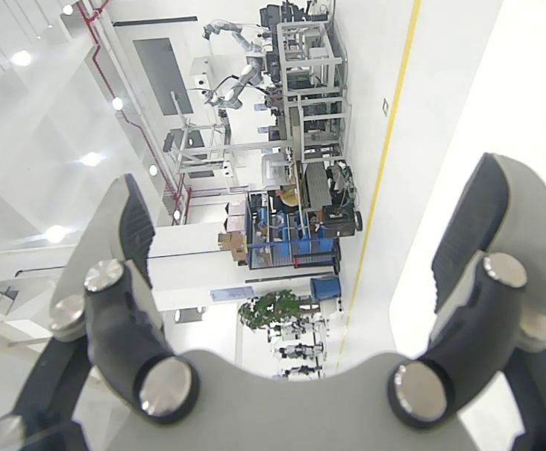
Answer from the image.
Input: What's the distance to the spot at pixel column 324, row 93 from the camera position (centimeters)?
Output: 398.0 cm
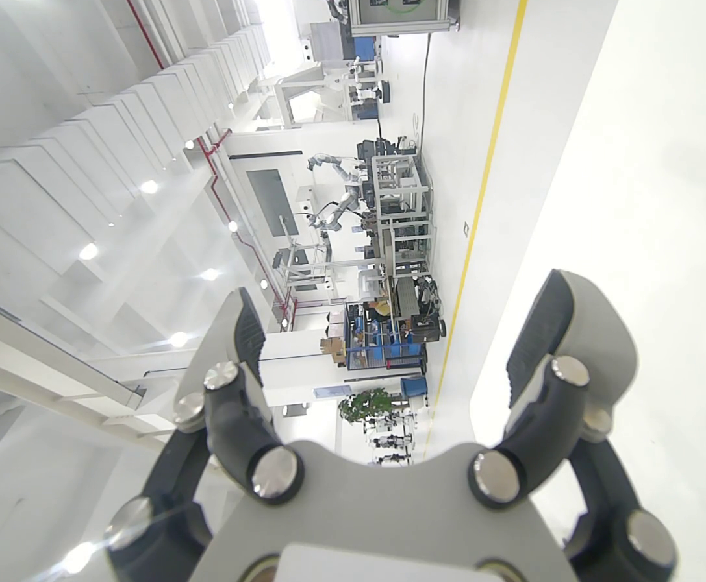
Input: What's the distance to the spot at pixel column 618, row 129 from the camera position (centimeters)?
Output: 21.4 cm
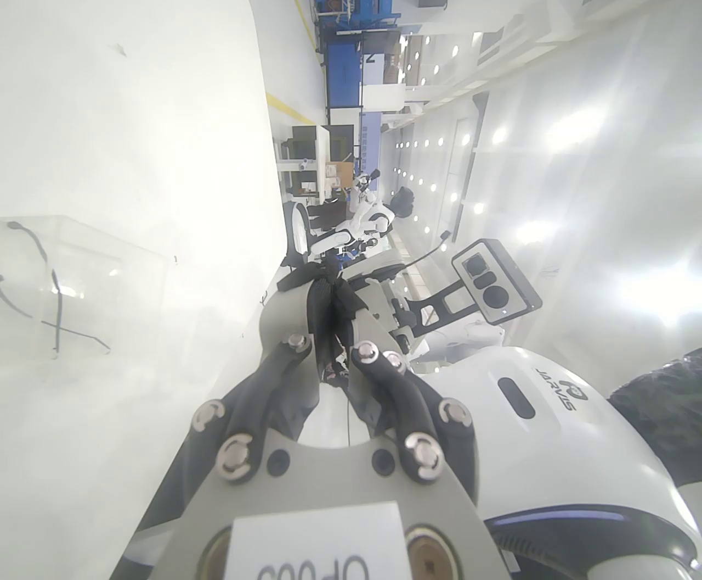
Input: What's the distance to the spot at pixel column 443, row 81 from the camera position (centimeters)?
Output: 554.0 cm
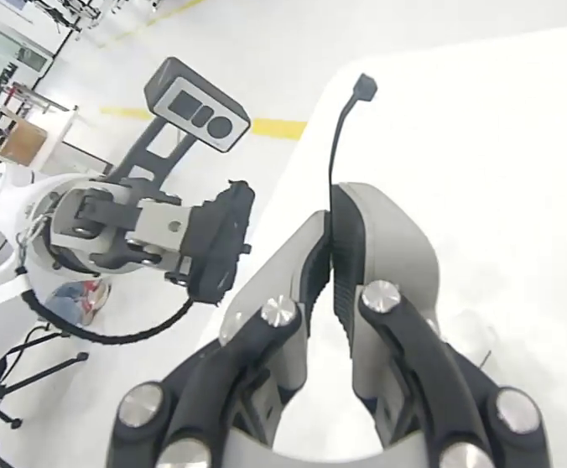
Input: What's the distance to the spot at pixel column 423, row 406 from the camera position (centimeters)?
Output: 6.7 cm
